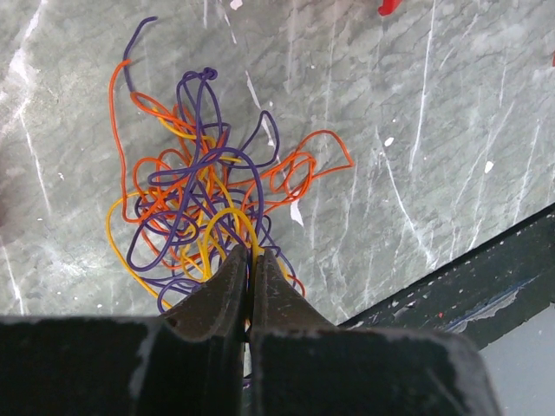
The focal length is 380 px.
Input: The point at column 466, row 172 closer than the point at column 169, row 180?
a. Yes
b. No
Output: b.
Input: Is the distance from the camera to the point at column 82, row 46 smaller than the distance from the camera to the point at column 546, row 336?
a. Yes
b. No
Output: a.
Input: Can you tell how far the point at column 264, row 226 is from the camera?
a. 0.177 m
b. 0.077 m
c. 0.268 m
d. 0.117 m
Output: c.
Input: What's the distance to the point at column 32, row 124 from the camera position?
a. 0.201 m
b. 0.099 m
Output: a.
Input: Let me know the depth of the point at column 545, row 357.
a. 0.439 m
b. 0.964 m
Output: a.
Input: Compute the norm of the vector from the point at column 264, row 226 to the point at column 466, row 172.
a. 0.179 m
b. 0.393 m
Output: a.
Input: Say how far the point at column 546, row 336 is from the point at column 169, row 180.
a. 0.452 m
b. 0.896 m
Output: a.
